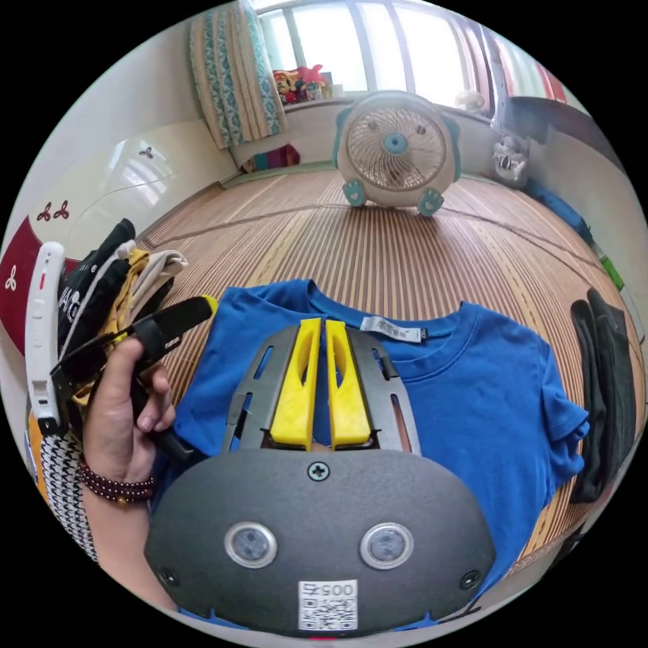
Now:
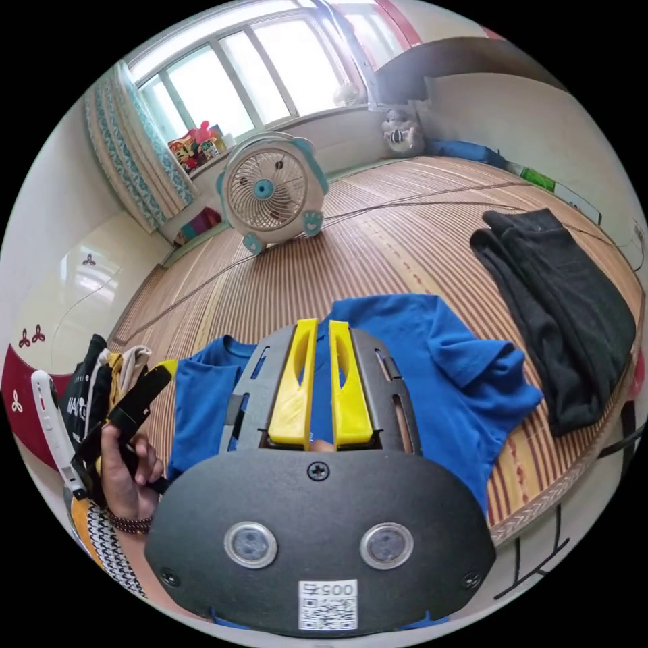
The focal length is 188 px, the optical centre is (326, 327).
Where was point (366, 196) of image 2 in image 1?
[475, 204]
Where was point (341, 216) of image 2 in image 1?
[452, 211]
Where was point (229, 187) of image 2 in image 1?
[354, 124]
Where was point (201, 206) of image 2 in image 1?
[284, 141]
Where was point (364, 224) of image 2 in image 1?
[480, 232]
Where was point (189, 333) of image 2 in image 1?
[246, 258]
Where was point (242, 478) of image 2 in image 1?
on the gripper
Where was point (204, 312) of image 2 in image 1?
[272, 243]
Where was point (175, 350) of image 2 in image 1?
[221, 271]
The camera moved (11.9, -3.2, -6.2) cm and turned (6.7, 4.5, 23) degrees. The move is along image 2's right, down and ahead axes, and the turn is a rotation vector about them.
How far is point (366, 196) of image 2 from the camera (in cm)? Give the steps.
Match in image 1: (475, 204)
Lens distortion: too large to triangulate
Estimated depth ≈ 54.3 cm
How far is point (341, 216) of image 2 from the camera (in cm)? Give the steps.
Match in image 1: (452, 211)
Lens distortion: too large to triangulate
Estimated depth ≈ 48.4 cm
